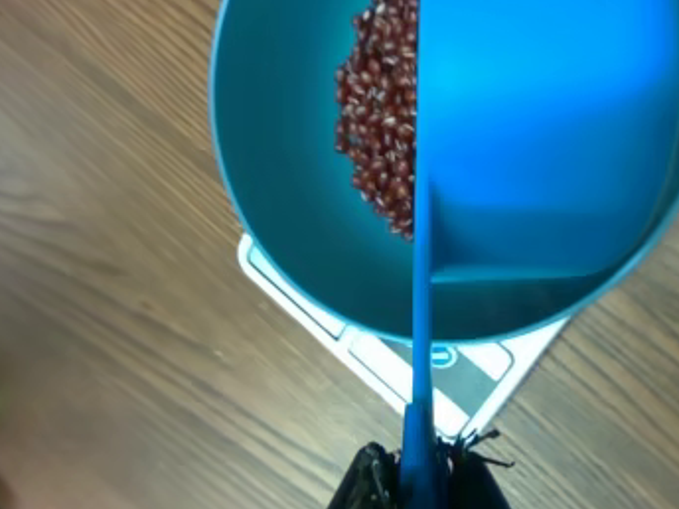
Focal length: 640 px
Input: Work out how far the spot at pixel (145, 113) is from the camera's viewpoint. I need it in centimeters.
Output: 38.7 cm
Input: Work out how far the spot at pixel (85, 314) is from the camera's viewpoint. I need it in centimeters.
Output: 42.1 cm
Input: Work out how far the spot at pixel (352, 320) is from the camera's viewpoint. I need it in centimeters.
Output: 21.4 cm
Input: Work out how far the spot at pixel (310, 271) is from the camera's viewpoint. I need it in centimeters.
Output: 23.2 cm
